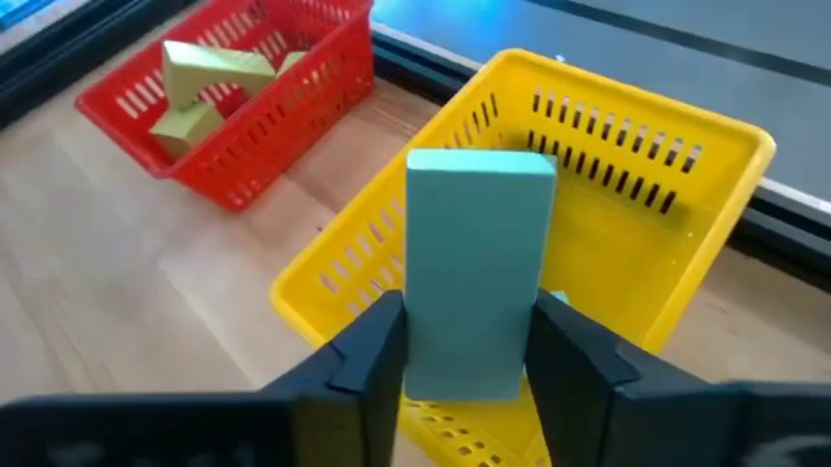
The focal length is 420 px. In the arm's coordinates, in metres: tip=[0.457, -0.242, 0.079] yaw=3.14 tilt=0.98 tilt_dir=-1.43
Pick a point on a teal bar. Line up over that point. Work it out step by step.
Teal bar: pixel (479, 247)
Spot straight below the gripper: (464, 306)
Gap right in the image ≈ 0.007 m
Gap up in the image ≈ 0.000 m
Image right, in the arm's axes = (cos(yaw), sin(yaw)) = (cos(3.14), sin(3.14)) = (-1.000, 0.002)
Image up, in the arm's axes = (-sin(yaw), cos(yaw)) = (-0.002, -1.000)
Move = gap right * image right + gap up * image up = 0.007 * (-1.000, 0.002) + 0.000 * (-0.002, -1.000) = (-0.007, 0.000) m
Goal = tip + move = (0.457, -0.242) + (-0.007, 0.000) = (0.450, -0.242) m
Distance to move = sqrt((-0.007)^2 + 0.000^2) = 0.007 m
Lined up to begin with (within 0.02 m)? 0.007 < 0.02, so yes
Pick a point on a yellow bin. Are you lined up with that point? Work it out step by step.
Yellow bin: pixel (675, 169)
Spot straight below the gripper: (464, 306)
Gap right in the image ≈ 0.085 m
Gap up in the image ≈ 0.072 m
Image right, in the arm's axes = (cos(yaw), sin(yaw)) = (cos(3.14), sin(3.14)) = (-1.000, 0.002)
Image up, in the arm's axes = (-sin(yaw), cos(yaw)) = (-0.002, -1.000)
Move = gap right * image right + gap up * image up = 0.085 * (-1.000, 0.002) + 0.072 * (-0.002, -1.000) = (-0.085, -0.072) m
Goal = tip + move = (0.457, -0.242) + (-0.085, -0.072) = (0.372, -0.314) m
Distance to move = sqrt((-0.085)^2 + (-0.072)^2) = 0.111 m
Lined up (within 0.02 m)? 0.111 >= 0.02, so no
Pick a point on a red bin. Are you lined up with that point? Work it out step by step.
Red bin: pixel (281, 96)
Spot straight below the gripper: (464, 306)
Gap right in the image ≈ -0.094 m
Gap up in the image ≈ 0.141 m
Image right, in the arm's axes = (cos(yaw), sin(yaw)) = (cos(3.14), sin(3.14)) = (-1.000, 0.002)
Image up, in the arm's axes = (-sin(yaw), cos(yaw)) = (-0.002, -1.000)
Move = gap right * image right + gap up * image up = -0.094 * (-1.000, 0.002) + 0.141 * (-0.002, -1.000) = (0.094, -0.141) m
Goal = tip + move = (0.457, -0.242) + (0.094, -0.141) = (0.551, -0.383) m
Distance to move = sqrt(0.094^2 + (-0.141)^2) = 0.169 m
Lined up (within 0.02 m)? 0.169 >= 0.02, so no
